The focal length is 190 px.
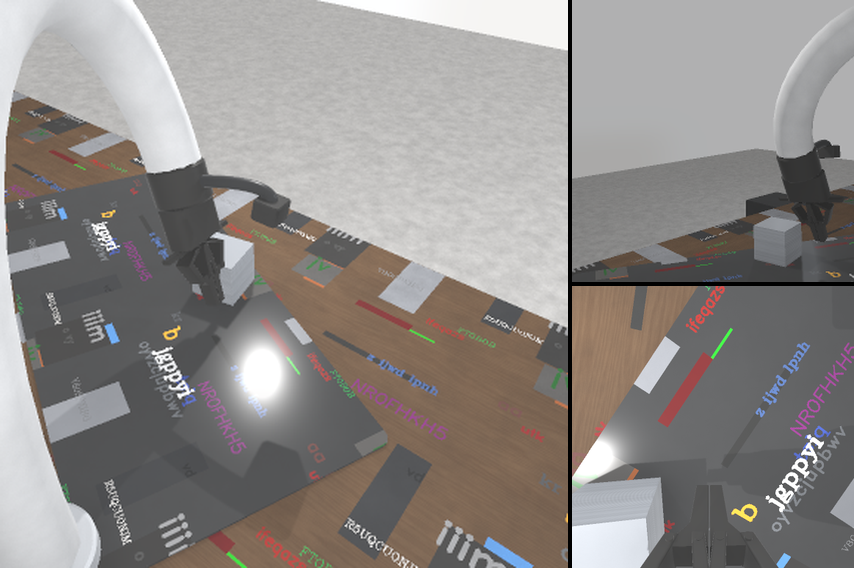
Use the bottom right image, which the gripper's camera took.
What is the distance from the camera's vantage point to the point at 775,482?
7.54 inches

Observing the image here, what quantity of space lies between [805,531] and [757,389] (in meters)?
0.158

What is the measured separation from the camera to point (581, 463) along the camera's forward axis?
0.165m

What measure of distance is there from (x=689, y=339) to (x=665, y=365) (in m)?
0.031

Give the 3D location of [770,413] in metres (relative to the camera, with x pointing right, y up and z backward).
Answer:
(0.055, 0.013, -0.182)

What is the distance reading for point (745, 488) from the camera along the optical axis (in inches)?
7.39

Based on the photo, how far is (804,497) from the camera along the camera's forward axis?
198 millimetres

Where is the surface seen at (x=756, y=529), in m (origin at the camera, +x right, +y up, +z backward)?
(0.045, -0.104, -0.195)

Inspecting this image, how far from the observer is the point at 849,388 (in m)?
0.190

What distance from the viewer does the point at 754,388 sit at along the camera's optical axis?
17.8 centimetres

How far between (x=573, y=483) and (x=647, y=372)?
11.6 centimetres

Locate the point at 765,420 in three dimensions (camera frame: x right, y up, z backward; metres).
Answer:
(0.050, 0.007, -0.182)

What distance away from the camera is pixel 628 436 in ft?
0.549

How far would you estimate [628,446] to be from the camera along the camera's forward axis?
0.552 ft

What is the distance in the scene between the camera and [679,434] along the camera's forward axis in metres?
0.173

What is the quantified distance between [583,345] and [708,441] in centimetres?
13.1
